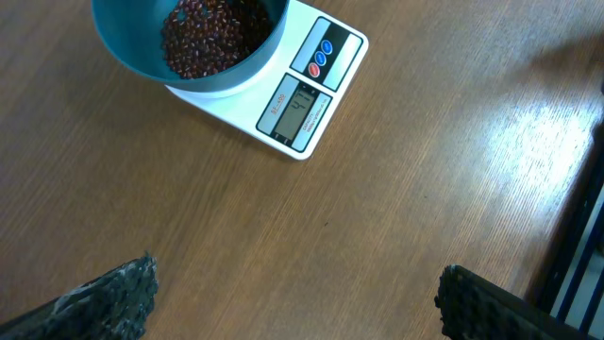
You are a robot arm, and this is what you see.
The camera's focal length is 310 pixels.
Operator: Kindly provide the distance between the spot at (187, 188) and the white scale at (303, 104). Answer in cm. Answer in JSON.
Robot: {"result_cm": 15.2}
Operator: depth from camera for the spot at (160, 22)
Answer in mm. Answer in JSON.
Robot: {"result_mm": 311}
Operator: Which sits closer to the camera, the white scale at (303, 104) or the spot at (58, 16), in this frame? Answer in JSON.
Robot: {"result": "white scale at (303, 104)"}
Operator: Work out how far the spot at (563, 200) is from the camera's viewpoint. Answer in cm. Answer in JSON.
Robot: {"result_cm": 30.7}
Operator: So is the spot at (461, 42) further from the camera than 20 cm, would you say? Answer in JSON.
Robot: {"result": true}
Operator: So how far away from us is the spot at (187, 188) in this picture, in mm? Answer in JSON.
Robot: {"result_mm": 327}
